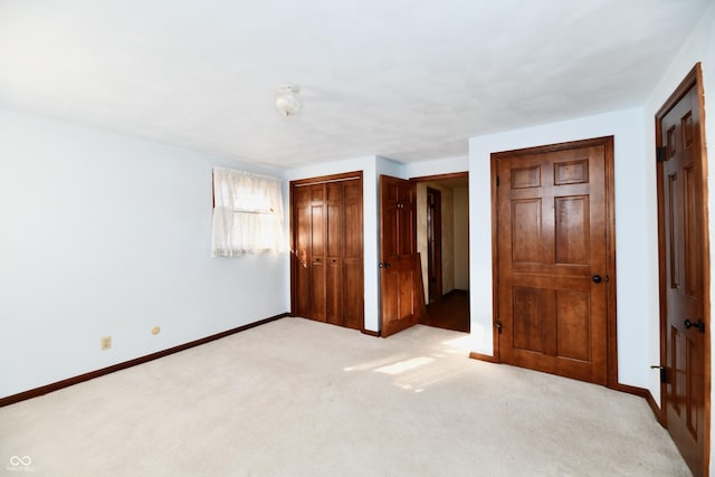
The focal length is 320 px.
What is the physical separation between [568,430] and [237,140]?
3.80 metres

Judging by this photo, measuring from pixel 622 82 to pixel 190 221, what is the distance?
4244 millimetres

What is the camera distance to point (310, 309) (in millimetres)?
4895

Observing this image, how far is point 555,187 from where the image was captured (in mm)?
2891

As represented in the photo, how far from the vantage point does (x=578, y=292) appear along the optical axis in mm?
2812

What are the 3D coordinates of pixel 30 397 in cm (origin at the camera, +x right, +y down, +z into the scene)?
(-269, 130, 260)

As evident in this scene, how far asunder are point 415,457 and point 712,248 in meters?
1.85

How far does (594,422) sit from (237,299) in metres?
3.95

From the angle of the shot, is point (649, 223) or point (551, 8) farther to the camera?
point (649, 223)

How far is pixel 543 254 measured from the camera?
9.69 feet

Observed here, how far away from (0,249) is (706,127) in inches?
182

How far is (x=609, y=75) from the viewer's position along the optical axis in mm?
2074

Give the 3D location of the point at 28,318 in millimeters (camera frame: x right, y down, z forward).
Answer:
(-2732, 668, 2621)

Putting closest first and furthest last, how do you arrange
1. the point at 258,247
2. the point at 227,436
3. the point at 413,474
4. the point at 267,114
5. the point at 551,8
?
1. the point at 551,8
2. the point at 413,474
3. the point at 227,436
4. the point at 267,114
5. the point at 258,247

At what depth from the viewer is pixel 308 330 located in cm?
437

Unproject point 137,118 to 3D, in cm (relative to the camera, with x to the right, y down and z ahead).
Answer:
(-191, -104, 274)

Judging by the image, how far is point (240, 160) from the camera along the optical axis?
4.34 m

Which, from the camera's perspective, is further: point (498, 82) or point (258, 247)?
point (258, 247)

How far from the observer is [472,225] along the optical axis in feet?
11.0

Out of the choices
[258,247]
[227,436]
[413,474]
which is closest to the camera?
[413,474]

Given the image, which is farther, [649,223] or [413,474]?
[649,223]

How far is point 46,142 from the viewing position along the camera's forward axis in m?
2.72

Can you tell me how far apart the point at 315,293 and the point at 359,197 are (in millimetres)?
1631
